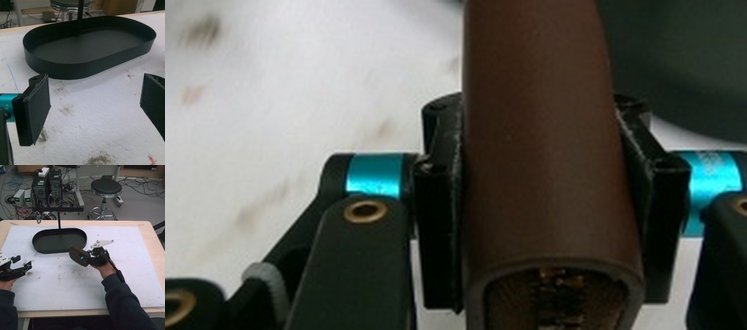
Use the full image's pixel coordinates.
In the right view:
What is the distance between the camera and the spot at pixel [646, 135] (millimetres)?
88mm from the camera.
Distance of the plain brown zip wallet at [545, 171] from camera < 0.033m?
no
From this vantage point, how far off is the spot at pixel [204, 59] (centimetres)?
It's about 28.2cm away.
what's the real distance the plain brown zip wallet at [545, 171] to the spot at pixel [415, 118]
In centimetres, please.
15.5cm or so.
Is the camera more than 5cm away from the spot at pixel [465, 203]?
yes
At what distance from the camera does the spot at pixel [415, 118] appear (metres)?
About 0.229m from the camera.
